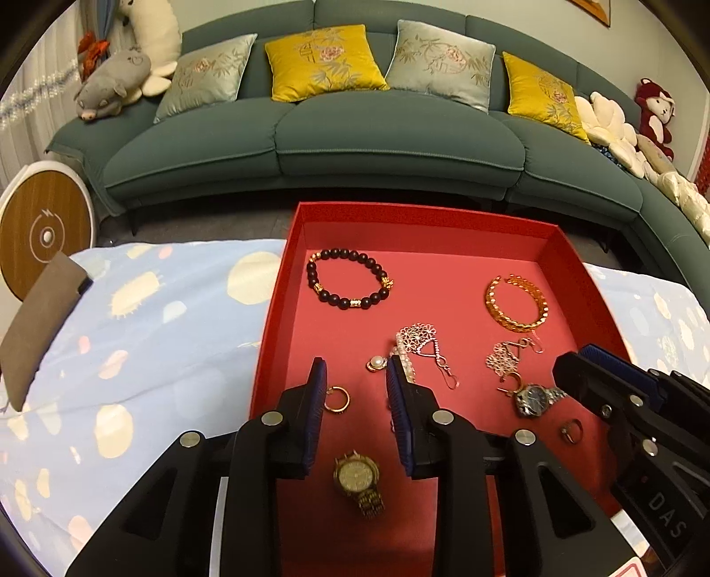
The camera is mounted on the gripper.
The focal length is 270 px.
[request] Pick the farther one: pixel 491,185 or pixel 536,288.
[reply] Pixel 491,185.
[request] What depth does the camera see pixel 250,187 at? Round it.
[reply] 72cm.
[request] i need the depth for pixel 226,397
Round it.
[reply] 15cm.
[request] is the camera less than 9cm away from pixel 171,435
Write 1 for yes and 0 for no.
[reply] 0
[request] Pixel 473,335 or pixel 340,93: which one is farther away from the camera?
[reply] Pixel 340,93.
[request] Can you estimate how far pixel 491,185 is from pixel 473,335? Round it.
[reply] 70cm.
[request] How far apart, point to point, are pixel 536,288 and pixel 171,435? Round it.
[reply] 30cm.
